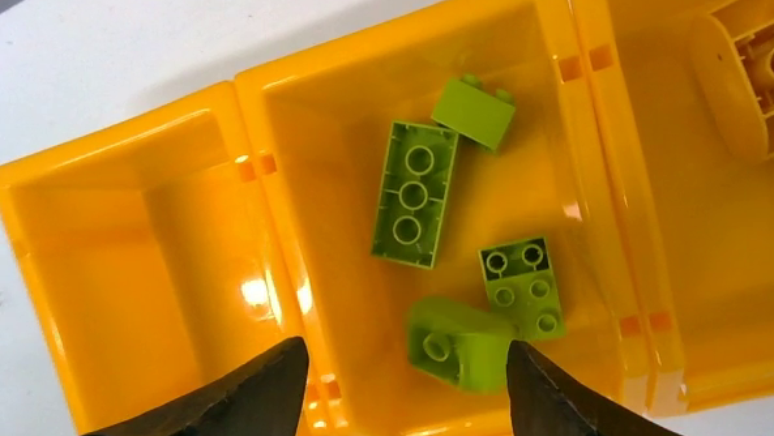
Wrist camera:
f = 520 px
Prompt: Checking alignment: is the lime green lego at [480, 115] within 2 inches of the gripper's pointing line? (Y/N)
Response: Y

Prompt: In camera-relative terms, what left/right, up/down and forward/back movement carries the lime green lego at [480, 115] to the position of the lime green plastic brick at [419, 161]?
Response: Left by 1.0 inches, down by 0.5 inches, forward by 1.0 inches

